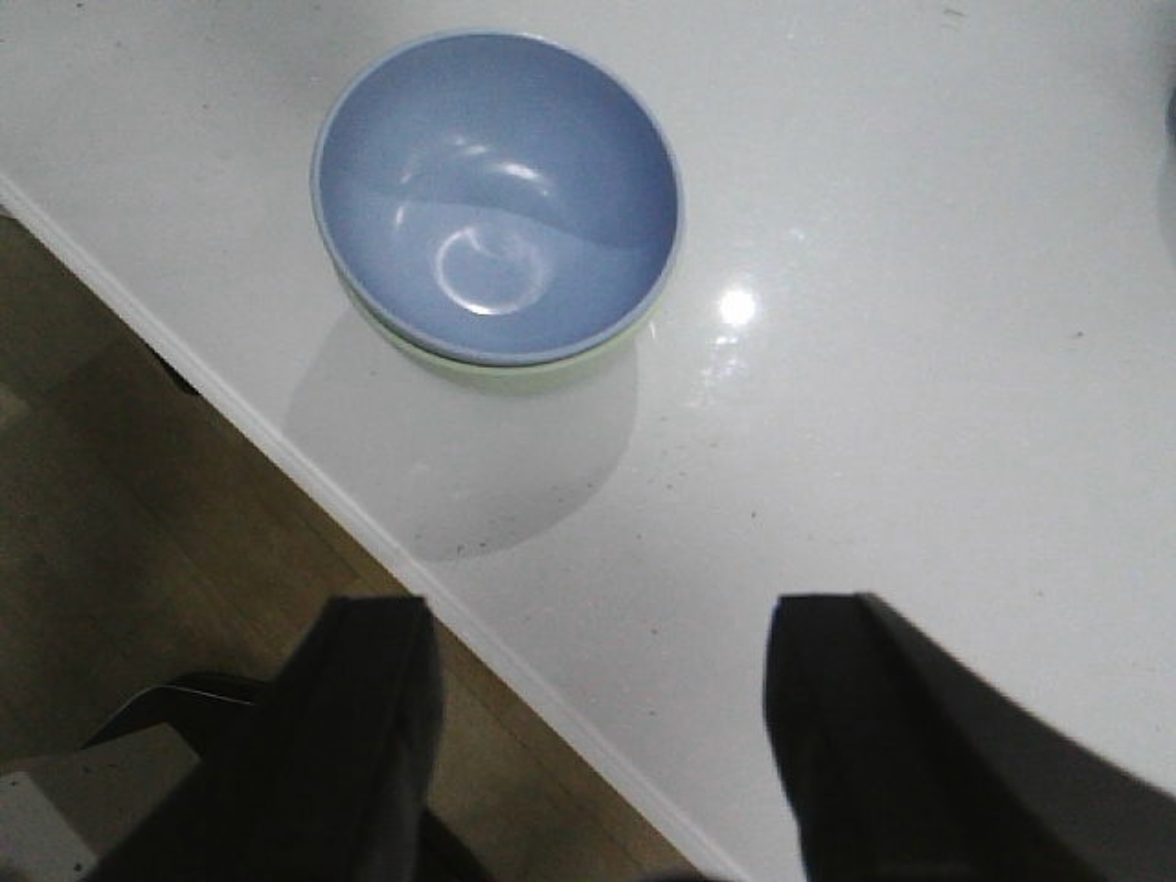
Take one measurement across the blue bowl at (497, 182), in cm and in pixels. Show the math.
Actual span ≈ 12.8 cm
Edges: (315, 200), (678, 200)
Span in the image = 678 − 315 = 363 px
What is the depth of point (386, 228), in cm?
35.7
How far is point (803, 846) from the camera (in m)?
0.094
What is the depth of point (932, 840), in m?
0.073
